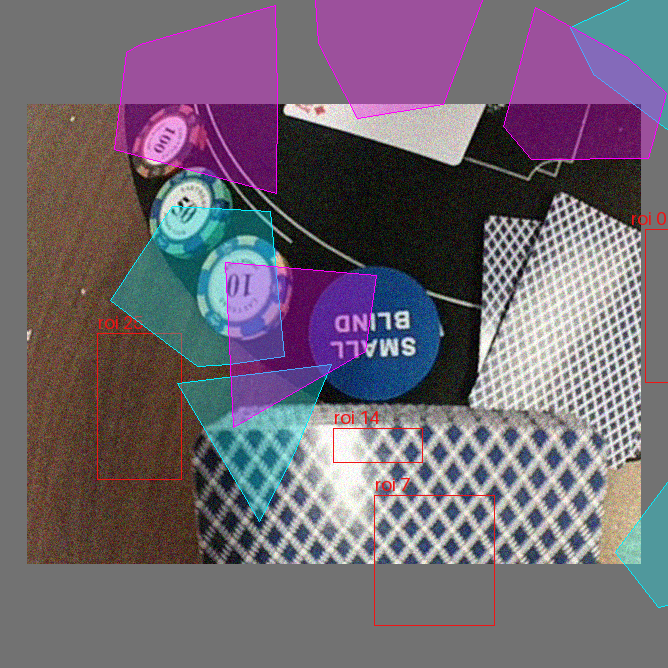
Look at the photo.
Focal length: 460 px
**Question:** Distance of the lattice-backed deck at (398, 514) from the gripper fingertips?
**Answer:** 4.6 cm

